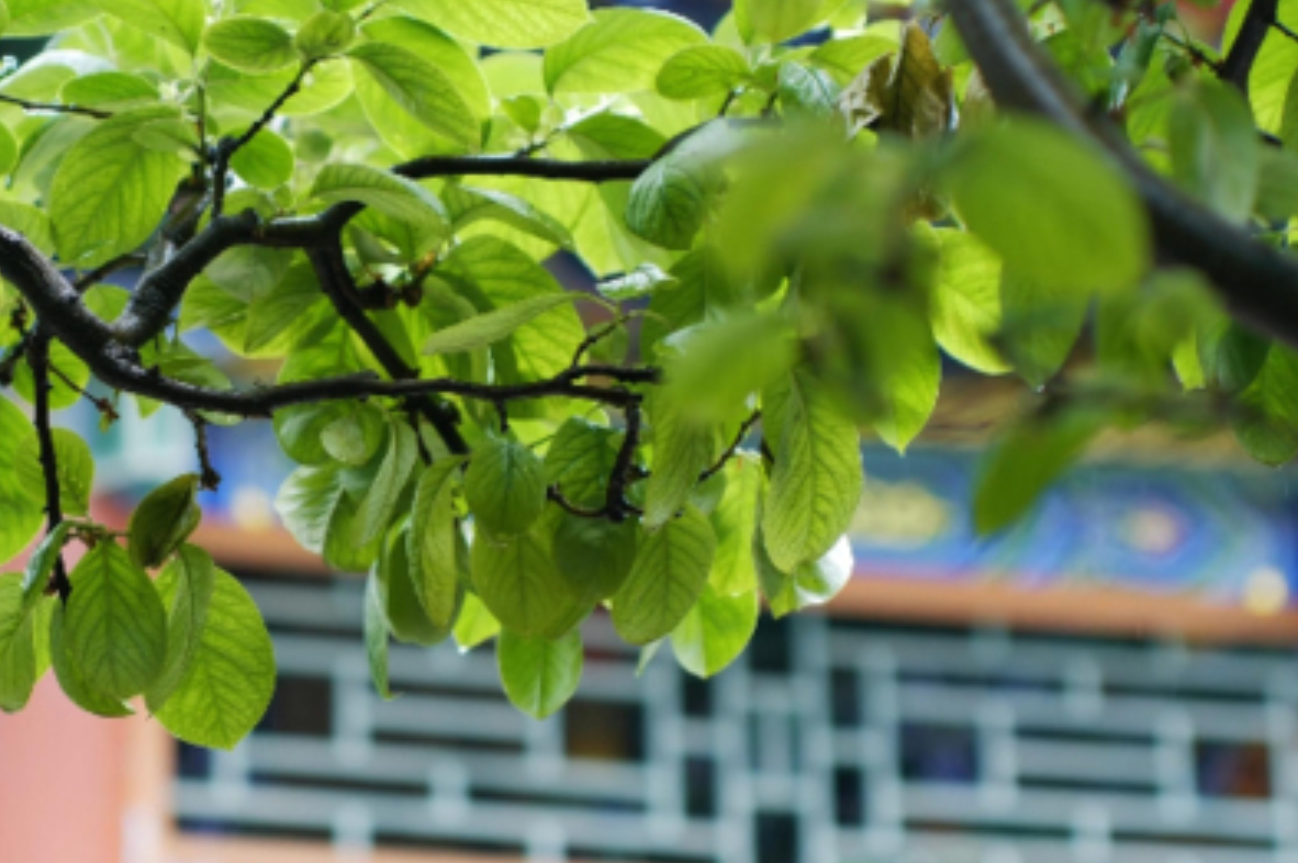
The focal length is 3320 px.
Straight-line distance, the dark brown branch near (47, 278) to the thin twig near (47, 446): 0.06 m.
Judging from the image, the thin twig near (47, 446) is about 0.10 m long.
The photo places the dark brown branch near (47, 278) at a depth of 1.16 m.
